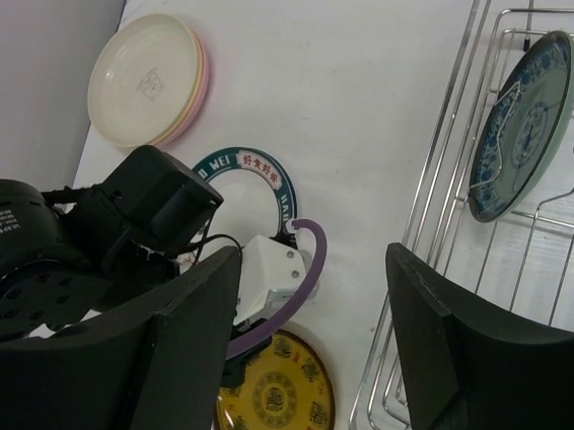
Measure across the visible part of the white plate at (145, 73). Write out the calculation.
True span ~ 19.5 cm
Opposite edges: (104, 137), (181, 22)
Apparent span = sqrt((181 - 104)**2 + (137 - 22)**2) = 138 px
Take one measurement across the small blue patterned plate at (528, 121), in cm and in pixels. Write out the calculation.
True span ~ 14.4 cm
Opposite edges: (482, 222), (568, 35)
Apparent span = sqrt((568 - 482)**2 + (222 - 35)**2) = 206 px
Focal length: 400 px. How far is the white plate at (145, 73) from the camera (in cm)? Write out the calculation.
Distance from the camera = focal length * true span / apparent span = 400 * 19.5 / 138 = 56.5 cm
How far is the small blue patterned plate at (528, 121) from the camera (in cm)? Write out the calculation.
Distance from the camera = focal length * true span / apparent span = 400 * 14.4 / 206 = 28.0 cm
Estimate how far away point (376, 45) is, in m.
0.46
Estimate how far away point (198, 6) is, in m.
0.59
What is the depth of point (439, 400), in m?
0.08
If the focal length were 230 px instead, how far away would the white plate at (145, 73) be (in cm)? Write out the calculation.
Distance from the camera = focal length * true span / apparent span = 230 * 19.5 / 138 = 32.5 cm
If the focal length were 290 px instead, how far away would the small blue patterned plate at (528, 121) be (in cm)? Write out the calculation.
Distance from the camera = focal length * true span / apparent span = 290 * 14.4 / 206 = 20.3 cm
